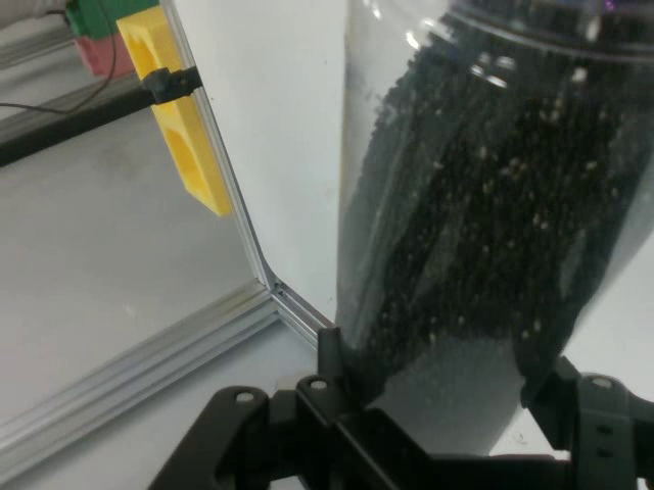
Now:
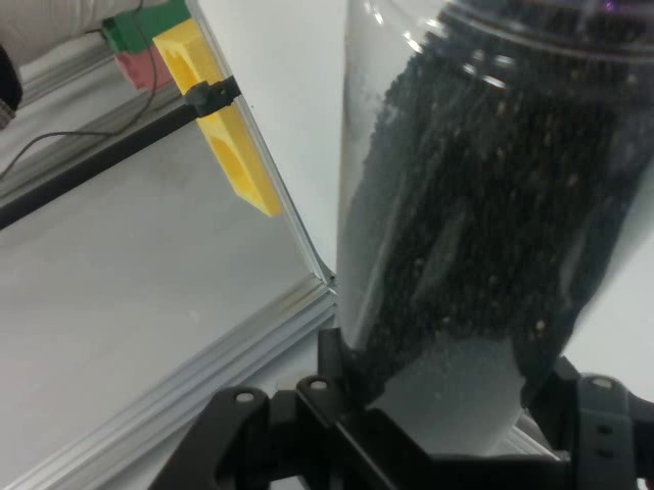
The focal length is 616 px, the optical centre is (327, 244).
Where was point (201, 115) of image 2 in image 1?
[158, 102]
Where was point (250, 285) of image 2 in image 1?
[191, 285]
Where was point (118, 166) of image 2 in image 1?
[65, 151]
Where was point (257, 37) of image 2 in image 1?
[224, 26]
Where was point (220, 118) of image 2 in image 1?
[177, 109]
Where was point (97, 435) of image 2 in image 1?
[11, 426]
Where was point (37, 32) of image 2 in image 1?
out of view
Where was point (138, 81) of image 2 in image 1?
[96, 67]
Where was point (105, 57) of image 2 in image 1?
[65, 41]
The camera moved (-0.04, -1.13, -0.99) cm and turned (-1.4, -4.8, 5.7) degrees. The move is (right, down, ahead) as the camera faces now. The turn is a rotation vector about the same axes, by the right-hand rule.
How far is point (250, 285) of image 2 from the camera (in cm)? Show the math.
In image 1: (191, 285)
Lens distortion: small
Corrected for the turn = (191, 285) rotated by (1.4, 4.8, -5.7) degrees = (248, 280)
Parallax in y = 280 - 285 = -5 px, too small to triangulate
Estimated depth ≈ 112.6 cm
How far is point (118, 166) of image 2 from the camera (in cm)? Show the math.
In image 1: (65, 151)
Lens distortion: small
Corrected for the turn = (65, 151) rotated by (1.4, 4.8, -5.7) degrees = (115, 162)
Parallax in y = 162 - 166 = -4 px, too small to triangulate
Estimated depth ≈ 160.8 cm
